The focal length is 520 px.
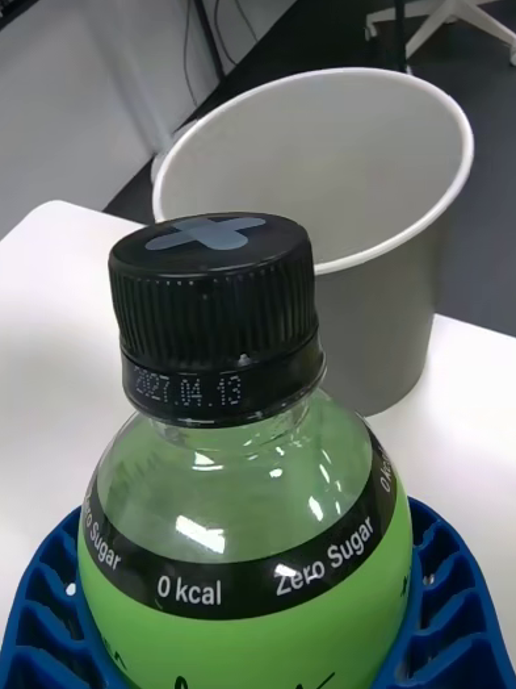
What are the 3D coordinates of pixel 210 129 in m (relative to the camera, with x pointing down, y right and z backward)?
(-0.164, -0.036, -0.388)

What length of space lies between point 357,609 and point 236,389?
48 mm

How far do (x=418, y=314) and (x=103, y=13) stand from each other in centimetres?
182.9

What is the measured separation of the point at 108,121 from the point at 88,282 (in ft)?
4.69

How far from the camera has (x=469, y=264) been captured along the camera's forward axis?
1.40 m

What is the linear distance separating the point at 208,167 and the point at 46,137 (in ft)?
4.99

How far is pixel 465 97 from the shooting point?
1840 millimetres

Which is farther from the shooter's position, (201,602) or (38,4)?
(38,4)

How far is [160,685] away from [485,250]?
1.50m

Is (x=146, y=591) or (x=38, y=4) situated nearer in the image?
(x=146, y=591)

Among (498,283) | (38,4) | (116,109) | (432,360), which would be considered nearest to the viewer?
(432,360)

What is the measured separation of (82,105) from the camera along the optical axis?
1.74m

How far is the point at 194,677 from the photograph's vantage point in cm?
9.4

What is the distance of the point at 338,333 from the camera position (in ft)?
1.09

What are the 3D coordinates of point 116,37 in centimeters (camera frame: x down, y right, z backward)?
(-107.6, -49.7, -175.4)

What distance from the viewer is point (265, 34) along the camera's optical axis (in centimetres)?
246.9

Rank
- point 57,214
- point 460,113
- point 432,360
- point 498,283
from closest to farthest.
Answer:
point 460,113, point 432,360, point 57,214, point 498,283

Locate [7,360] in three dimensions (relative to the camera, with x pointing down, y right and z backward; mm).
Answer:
(20, -304, -622)

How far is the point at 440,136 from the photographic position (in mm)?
346

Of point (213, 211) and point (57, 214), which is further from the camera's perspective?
point (57, 214)

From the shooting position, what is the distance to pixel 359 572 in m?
0.10

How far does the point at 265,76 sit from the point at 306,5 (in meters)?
0.65

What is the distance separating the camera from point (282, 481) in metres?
0.10
